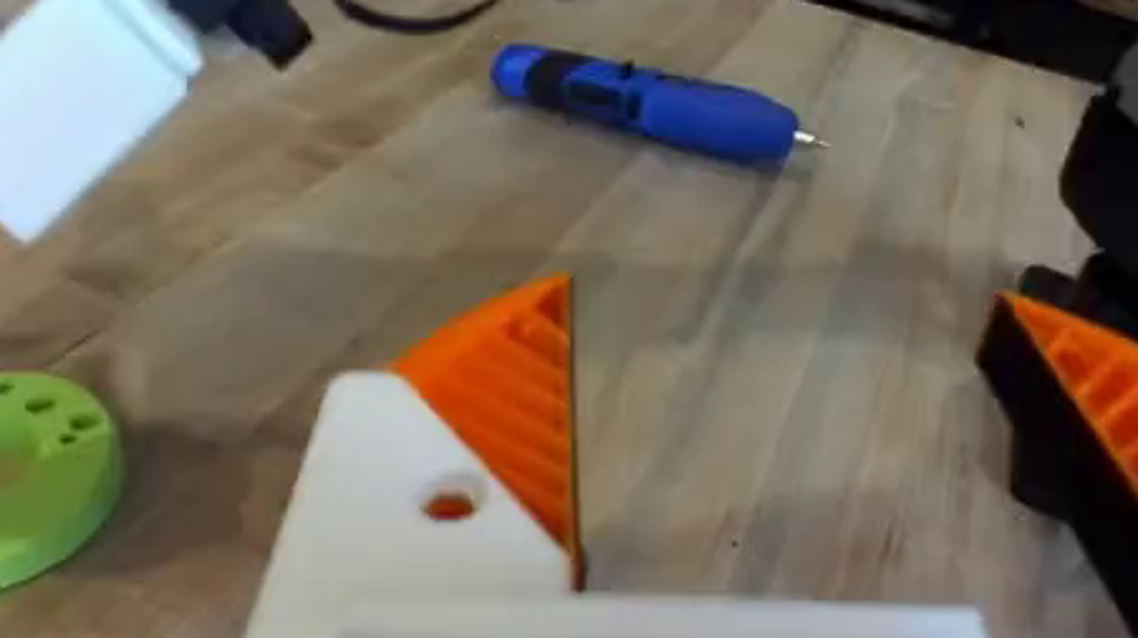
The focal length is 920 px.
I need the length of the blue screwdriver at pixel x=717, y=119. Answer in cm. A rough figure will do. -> 23 centimetres.
